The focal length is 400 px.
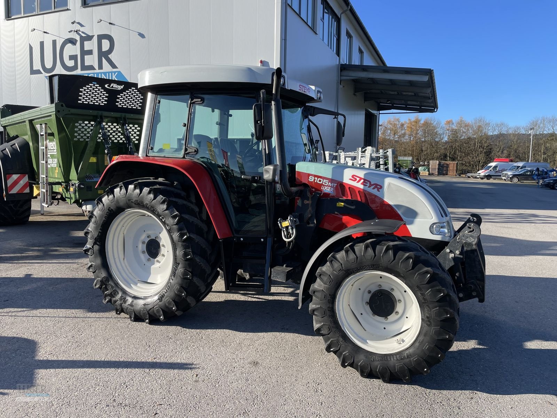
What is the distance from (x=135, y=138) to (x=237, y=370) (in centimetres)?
620

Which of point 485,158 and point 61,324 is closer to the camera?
point 61,324

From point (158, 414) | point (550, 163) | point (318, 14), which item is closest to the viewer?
point (158, 414)

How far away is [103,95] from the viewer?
7715mm

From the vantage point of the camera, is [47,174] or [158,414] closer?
[158,414]

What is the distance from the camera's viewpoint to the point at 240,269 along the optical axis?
3.90 m

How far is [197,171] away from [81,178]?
15.6 ft

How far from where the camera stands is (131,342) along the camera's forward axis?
11.4ft

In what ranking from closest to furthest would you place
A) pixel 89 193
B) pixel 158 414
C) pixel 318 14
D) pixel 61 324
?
pixel 158 414
pixel 61 324
pixel 89 193
pixel 318 14

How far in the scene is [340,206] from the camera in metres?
3.60

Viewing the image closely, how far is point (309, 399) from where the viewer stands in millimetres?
2748

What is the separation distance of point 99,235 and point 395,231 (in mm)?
2831

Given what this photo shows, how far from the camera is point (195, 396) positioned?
108 inches

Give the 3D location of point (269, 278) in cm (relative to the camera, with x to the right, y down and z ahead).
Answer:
(-8, 64, 365)

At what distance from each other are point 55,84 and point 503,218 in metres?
12.1

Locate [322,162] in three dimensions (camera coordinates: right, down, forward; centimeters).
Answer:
(44, -47, 405)

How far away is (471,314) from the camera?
4.29 metres

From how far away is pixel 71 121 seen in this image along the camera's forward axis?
287 inches

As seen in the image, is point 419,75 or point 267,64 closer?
point 267,64

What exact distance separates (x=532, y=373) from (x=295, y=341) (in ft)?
6.20

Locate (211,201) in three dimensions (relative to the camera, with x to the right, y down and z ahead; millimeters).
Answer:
(-614, -72, 3689)

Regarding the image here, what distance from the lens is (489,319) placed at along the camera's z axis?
4.18 metres

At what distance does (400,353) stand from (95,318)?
2907 mm
